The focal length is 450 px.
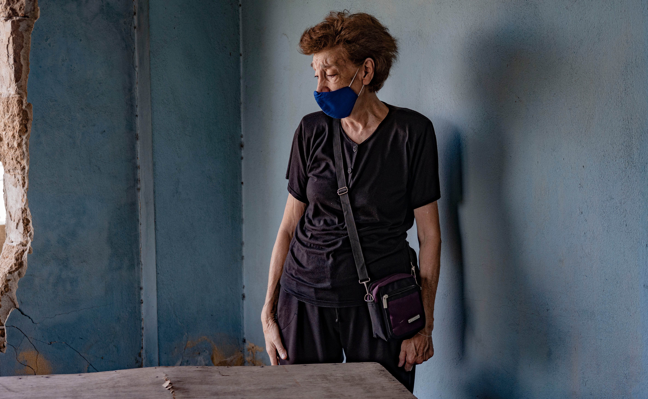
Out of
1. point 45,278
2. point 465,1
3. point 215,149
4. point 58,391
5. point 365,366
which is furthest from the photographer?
point 215,149

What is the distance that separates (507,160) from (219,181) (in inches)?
76.0

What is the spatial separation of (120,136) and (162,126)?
0.24 m

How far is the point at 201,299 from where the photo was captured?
2.88m

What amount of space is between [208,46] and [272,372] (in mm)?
2202

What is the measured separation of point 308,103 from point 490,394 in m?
1.62

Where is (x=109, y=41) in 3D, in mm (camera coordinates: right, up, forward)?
(-1213, 896, 2537)

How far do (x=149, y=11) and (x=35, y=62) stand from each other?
683mm

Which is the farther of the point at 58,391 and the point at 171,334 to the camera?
the point at 171,334

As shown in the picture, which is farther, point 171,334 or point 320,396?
point 171,334

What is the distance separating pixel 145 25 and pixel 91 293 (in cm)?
157

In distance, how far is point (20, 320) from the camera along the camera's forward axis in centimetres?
229

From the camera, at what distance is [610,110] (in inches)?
47.3

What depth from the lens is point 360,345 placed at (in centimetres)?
147

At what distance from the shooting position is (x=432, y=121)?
1.77m

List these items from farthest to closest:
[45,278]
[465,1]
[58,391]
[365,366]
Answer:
[45,278]
[465,1]
[365,366]
[58,391]

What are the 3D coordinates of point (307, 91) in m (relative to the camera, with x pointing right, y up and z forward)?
(-0.09, 0.58, 2.43)

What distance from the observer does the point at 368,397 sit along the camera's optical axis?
1.12 meters

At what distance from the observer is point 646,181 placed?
1.14 metres

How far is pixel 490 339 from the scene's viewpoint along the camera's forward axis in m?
1.57

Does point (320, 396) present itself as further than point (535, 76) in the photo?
No

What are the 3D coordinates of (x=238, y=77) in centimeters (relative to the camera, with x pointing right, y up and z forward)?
(-56, 79, 293)

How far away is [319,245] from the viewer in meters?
1.51
